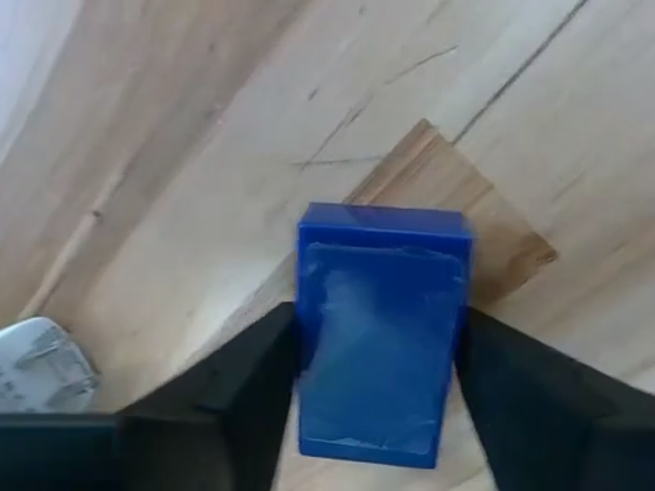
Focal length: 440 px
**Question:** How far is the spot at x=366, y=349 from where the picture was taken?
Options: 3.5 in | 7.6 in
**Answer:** 3.5 in

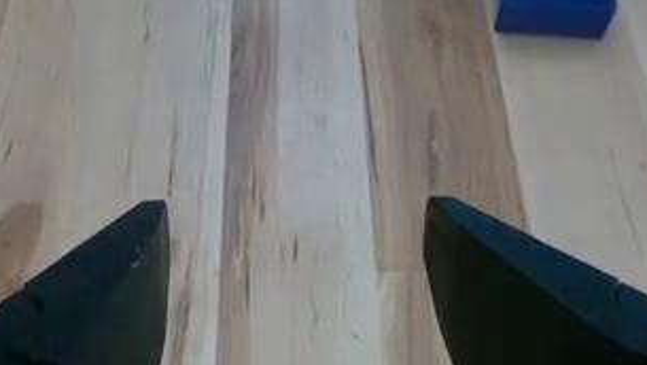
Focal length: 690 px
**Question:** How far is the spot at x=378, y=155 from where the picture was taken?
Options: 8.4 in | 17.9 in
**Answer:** 8.4 in

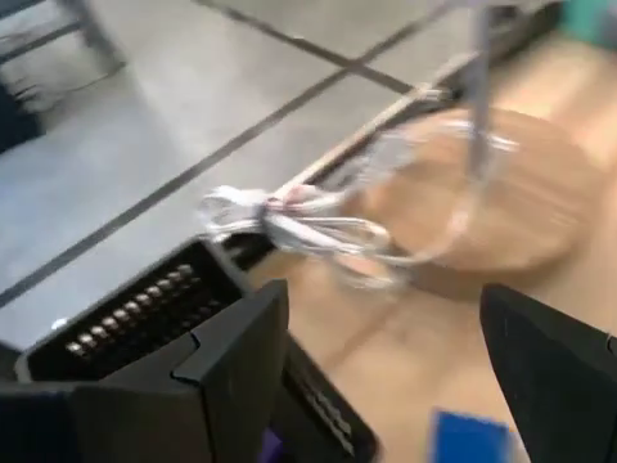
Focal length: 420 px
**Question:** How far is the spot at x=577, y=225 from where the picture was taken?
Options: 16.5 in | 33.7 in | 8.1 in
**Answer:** 8.1 in

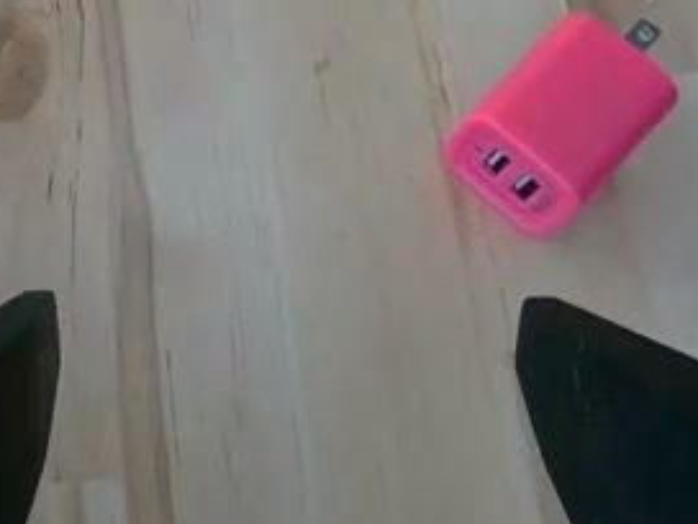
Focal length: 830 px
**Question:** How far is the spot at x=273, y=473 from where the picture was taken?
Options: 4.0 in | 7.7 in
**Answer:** 7.7 in

